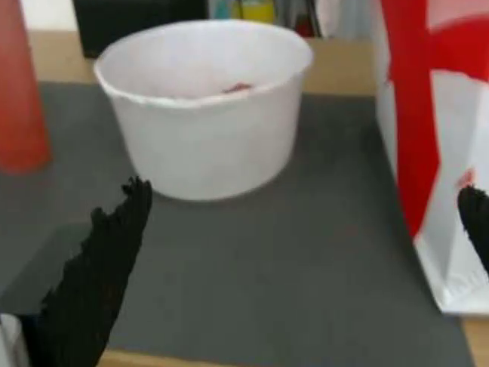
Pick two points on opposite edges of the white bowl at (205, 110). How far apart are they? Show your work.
Actual span ≈ 18.2 cm
Edge pixels: (114, 110), (298, 110)
Span in the image = 298 - 114 = 184 px
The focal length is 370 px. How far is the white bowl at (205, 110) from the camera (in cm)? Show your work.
Distance = focal length * actual span / span in the image = 370 * 18.2 / 184 = 36.6 cm
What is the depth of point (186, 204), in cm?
38.4
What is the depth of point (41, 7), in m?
0.877
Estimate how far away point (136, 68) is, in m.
0.454
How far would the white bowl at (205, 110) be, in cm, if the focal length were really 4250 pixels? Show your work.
Distance = focal length * actual span / span in the image = 4250 * 18.2 / 184 = 420.4 cm
